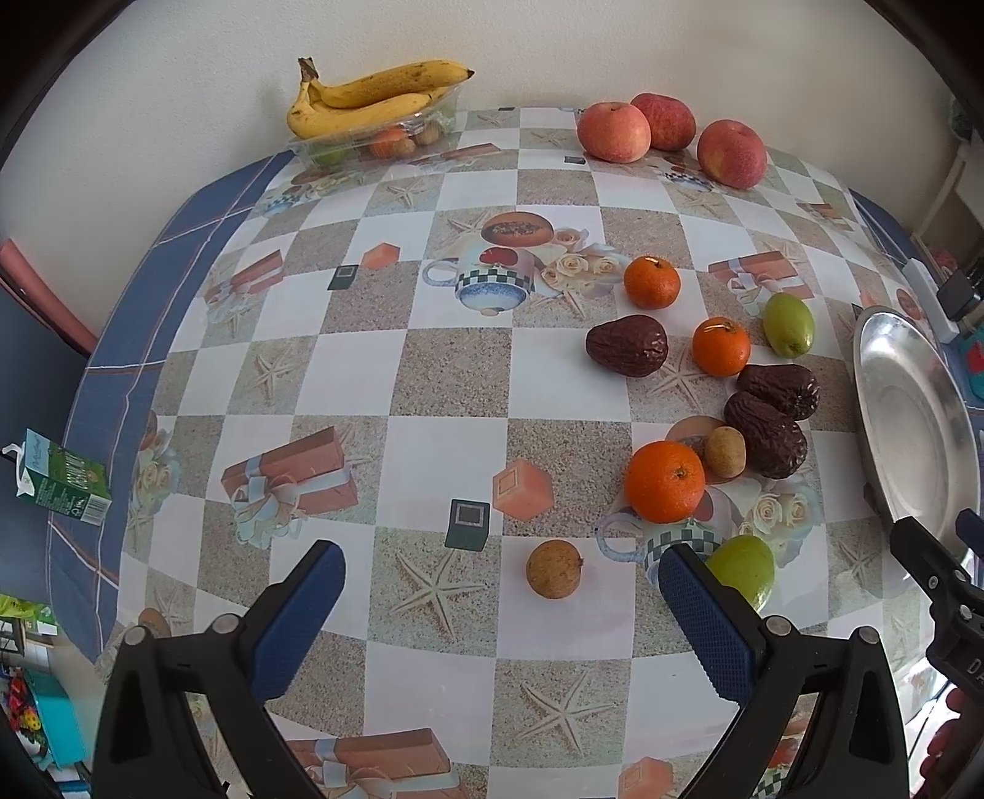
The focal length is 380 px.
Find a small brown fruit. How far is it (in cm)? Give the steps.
Location: (552, 568)
Endpoints: (526, 564), (581, 574)
Span in the image = sqrt((581 - 526)^2 + (574 - 564)^2) = 56 px
True span: about 2.3 cm
Depth = focal length * true span / span in the image = 380 * 2.3 / 56 = 15.6 cm
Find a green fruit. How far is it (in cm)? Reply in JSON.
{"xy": [746, 568], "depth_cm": 13.0}
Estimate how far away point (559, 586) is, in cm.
14.3
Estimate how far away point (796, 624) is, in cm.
14.0
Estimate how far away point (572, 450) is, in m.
0.188
